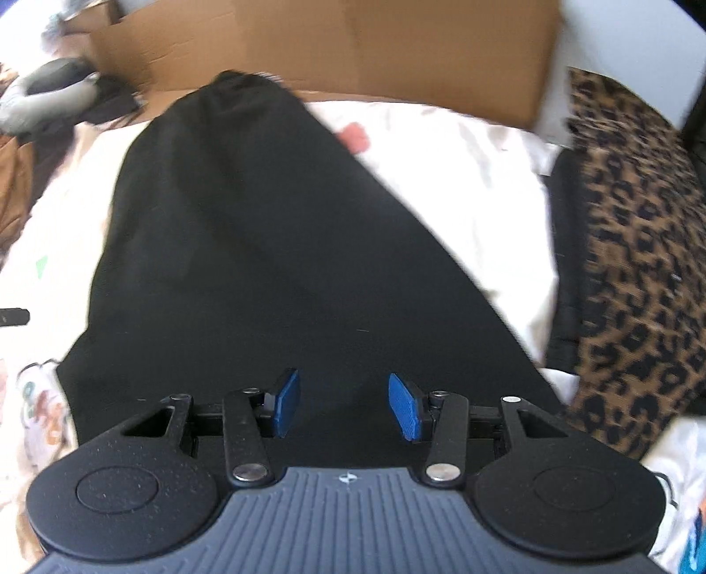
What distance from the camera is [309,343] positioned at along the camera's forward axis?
0.224 metres

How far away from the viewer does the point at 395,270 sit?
23.5 centimetres

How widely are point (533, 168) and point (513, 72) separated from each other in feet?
0.397

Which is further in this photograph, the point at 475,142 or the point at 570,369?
the point at 475,142

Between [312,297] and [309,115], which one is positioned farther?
[309,115]

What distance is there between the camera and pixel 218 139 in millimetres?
316

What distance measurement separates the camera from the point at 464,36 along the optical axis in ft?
0.840

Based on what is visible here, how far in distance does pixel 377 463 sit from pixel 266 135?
0.320m

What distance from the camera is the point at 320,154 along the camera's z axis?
0.285 meters

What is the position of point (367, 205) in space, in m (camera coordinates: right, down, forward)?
(0.013, -0.076, 0.258)

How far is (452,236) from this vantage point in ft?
0.861

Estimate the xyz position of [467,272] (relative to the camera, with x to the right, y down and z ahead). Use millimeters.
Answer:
(83, -20, 226)

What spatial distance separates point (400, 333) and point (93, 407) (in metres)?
0.270

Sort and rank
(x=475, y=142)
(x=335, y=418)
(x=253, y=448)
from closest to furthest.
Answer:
1. (x=253, y=448)
2. (x=335, y=418)
3. (x=475, y=142)

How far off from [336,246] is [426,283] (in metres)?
0.075

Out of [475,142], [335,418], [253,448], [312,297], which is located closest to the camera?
[253,448]

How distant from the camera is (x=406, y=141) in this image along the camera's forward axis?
31.7 centimetres

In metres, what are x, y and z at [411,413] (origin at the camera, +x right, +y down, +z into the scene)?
(0.018, 0.033, 0.093)

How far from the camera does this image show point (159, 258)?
0.271 m

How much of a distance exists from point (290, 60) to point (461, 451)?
516 mm

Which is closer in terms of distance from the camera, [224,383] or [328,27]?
[224,383]

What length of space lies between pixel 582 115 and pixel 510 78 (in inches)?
4.28

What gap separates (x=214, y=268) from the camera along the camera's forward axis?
258mm
